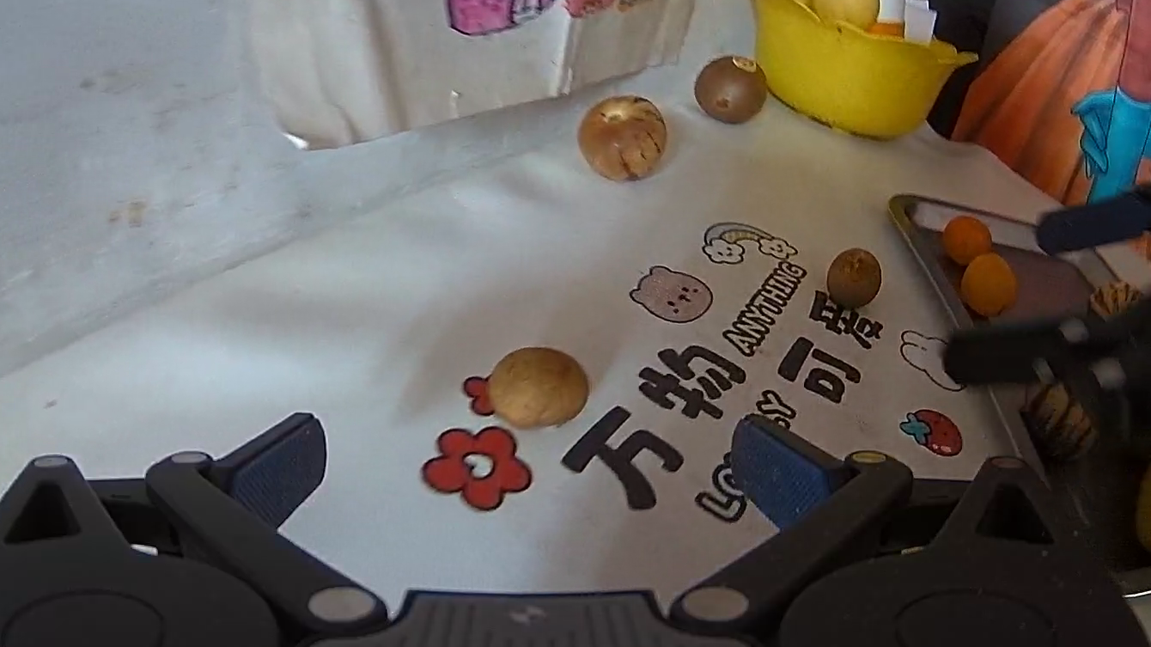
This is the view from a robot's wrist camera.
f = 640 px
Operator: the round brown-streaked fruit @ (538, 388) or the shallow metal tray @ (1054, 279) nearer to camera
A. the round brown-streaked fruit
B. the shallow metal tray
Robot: A. the round brown-streaked fruit
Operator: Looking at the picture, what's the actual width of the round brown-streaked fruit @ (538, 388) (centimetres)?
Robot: 3.0 centimetres
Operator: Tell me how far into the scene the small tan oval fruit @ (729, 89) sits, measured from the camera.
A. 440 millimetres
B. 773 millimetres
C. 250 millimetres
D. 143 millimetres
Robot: A. 440 millimetres
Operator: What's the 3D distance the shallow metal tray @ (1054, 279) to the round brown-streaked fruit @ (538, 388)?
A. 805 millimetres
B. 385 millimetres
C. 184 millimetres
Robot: B. 385 millimetres
